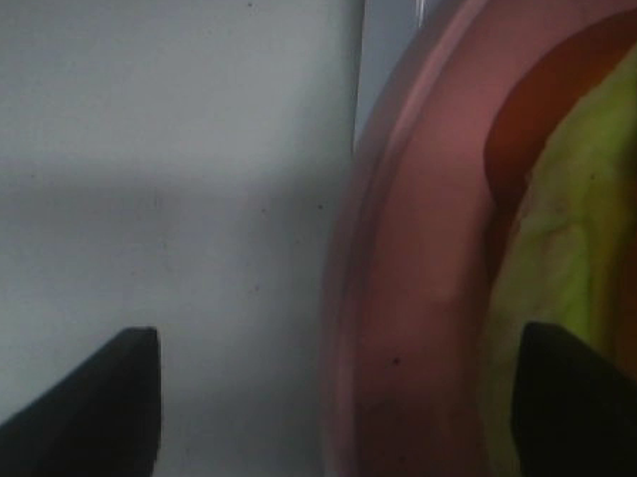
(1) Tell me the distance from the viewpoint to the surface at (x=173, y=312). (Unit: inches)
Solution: 8 inches.
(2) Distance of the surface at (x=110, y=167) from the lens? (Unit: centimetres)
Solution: 19 centimetres.
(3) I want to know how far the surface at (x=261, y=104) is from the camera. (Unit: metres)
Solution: 0.21 metres.
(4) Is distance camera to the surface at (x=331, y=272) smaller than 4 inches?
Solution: Nope.
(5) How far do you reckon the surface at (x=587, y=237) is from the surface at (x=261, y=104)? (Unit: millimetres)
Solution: 97 millimetres.
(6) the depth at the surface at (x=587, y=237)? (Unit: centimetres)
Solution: 16 centimetres.
